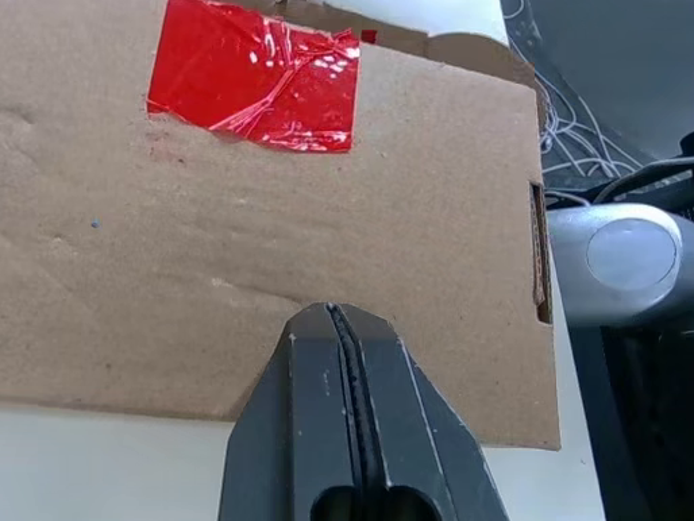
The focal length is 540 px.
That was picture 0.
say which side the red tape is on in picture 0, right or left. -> Left
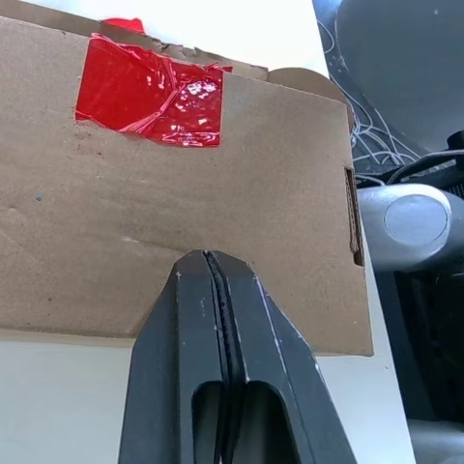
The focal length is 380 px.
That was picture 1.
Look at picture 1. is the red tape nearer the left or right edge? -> Left
